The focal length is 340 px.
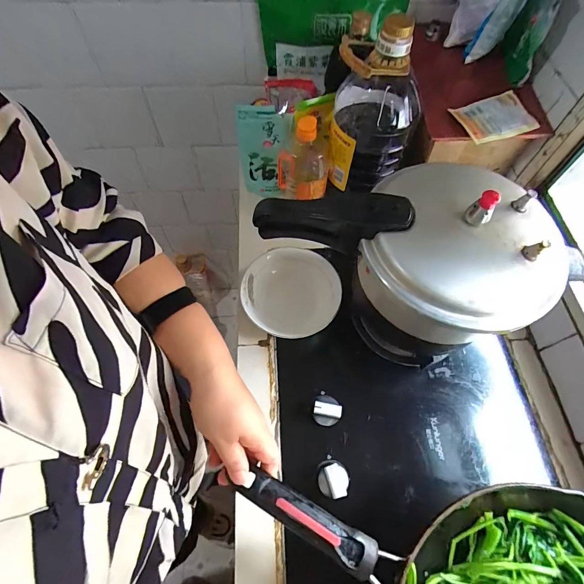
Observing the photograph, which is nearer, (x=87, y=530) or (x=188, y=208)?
(x=87, y=530)

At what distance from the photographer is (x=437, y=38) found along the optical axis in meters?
0.621

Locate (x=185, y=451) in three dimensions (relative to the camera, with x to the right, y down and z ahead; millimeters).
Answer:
(-123, 184, 390)

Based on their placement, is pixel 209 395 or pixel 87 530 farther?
pixel 209 395

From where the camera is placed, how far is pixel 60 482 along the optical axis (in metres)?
0.183

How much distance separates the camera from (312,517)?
0.337 metres

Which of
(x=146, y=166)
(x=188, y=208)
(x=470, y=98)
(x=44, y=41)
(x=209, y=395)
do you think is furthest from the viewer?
(x=188, y=208)

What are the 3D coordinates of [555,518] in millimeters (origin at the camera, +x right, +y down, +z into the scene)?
(297, 255, 380)

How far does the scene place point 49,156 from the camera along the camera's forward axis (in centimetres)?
24.1

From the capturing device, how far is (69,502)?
0.190m

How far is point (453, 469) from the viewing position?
49.9 cm

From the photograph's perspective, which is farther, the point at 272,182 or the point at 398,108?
the point at 272,182

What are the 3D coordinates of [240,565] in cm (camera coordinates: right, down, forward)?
(-6.9, 36.6, 45.2)

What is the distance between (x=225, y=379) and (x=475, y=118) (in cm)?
55.5

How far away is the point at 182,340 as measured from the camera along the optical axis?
333 millimetres

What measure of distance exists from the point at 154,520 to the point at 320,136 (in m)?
0.625

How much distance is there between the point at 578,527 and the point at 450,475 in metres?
0.149

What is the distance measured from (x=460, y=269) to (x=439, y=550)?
0.324m

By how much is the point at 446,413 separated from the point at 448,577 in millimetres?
213

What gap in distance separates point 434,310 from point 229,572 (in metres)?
1.095

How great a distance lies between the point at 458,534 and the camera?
39.5 centimetres

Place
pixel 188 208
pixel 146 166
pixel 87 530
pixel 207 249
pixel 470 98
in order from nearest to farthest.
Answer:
pixel 87 530 → pixel 470 98 → pixel 146 166 → pixel 188 208 → pixel 207 249

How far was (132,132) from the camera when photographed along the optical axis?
0.820 m
